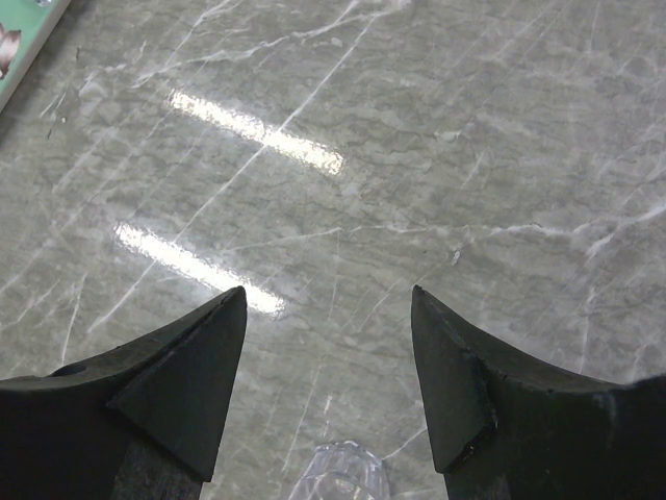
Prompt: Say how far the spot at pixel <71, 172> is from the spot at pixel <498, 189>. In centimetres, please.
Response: 33.3

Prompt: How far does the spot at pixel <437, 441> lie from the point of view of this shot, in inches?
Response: 4.2

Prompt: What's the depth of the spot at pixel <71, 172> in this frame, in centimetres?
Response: 33.1

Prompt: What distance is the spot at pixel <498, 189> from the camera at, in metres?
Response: 0.277

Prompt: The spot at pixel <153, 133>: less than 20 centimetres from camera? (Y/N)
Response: N.

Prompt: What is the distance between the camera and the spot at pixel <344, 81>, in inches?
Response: 11.5

